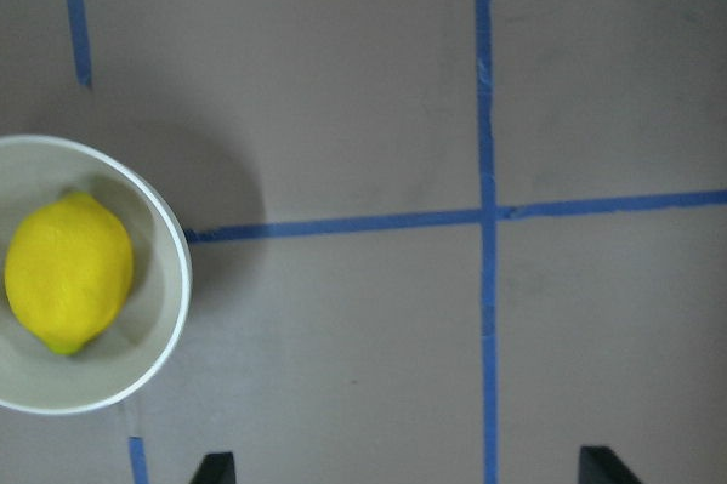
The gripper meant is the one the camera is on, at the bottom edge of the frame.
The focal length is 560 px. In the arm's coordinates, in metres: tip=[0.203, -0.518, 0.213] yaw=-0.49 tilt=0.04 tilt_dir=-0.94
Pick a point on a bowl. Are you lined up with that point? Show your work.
Bowl: pixel (23, 171)
Spot straight below the gripper: (368, 304)
Offset right in the image ≈ -0.195 m
Offset up in the image ≈ 0.092 m
Image right, in the arm's axes = (cos(yaw), sin(yaw)) = (cos(-0.49), sin(-0.49)) = (0.882, -0.471)
Image up, in the arm's axes = (-sin(yaw), cos(yaw)) = (0.471, 0.882)
Move = offset right × image right + offset up × image up = -0.195 × (0.882, -0.471) + 0.092 × (0.471, 0.882) = (-0.129, 0.173) m
Target = tip + move = (0.203, -0.518) + (-0.129, 0.173) = (0.074, -0.345) m
Length of the move = √((-0.129)² + 0.173²) = 0.216 m
Lined up (within 0.02 m)? 0.216 ≥ 0.02, so no
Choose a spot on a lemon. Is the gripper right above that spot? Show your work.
Lemon: pixel (69, 258)
Spot straight below the gripper: (368, 304)
Offset right in the image ≈ -0.164 m
Offset up in the image ≈ 0.043 m
Image right, in the arm's axes = (cos(yaw), sin(yaw)) = (cos(-0.49), sin(-0.49)) = (0.882, -0.471)
Image up, in the arm's axes = (-sin(yaw), cos(yaw)) = (0.471, 0.882)
Move = offset right × image right + offset up × image up = -0.164 × (0.882, -0.471) + 0.043 × (0.471, 0.882) = (-0.124, 0.115) m
Target = tip + move = (0.203, -0.518) + (-0.124, 0.115) = (0.079, -0.403) m
Length of the move = √((-0.124)² + 0.115²) = 0.169 m
Lined up (within 0.02 m)? 0.169 ≥ 0.02, so no
